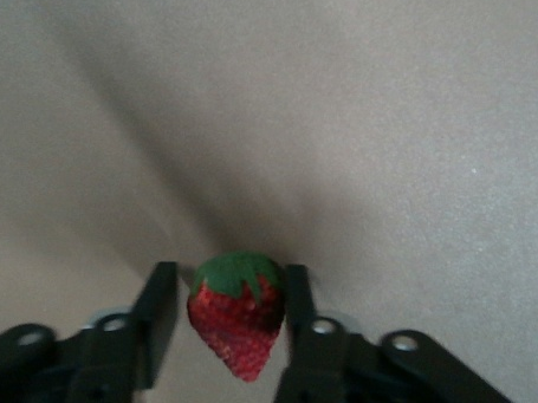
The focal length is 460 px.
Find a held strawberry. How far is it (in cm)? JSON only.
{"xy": [235, 324], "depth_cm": 13.7}
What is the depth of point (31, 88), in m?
0.158
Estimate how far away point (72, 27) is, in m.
0.153
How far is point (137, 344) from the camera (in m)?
0.113
